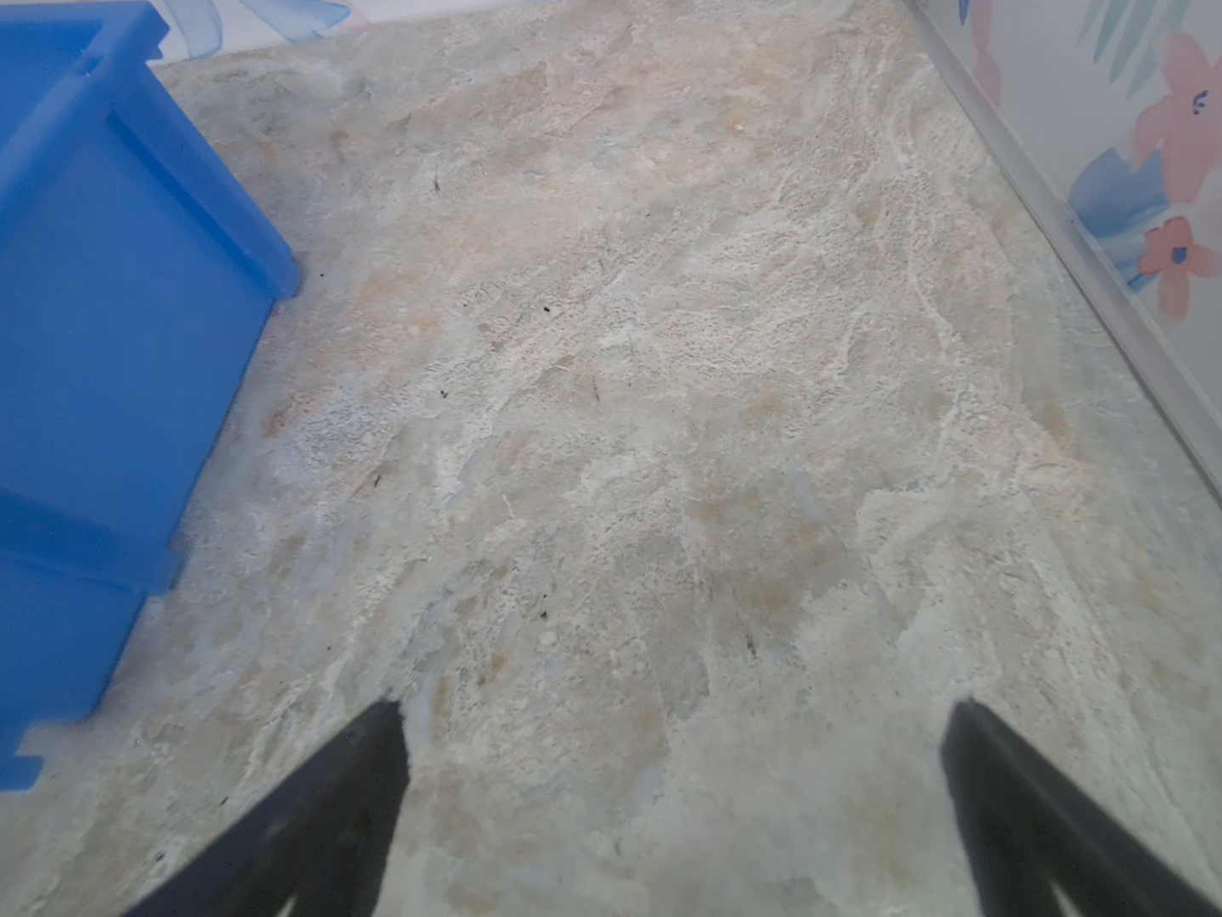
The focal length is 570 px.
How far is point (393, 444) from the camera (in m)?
0.250
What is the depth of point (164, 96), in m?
0.214
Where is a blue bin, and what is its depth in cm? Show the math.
Position in the image: (101, 269)
Endpoints: (102, 3), (102, 693)
Size in the image = 693 - 3 = 690 px
Real size ≈ 23.7 cm
Distance = focal length × real size / size in the image = 570 × 23.7 / 690 = 19.6 cm
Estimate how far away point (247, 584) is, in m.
0.225
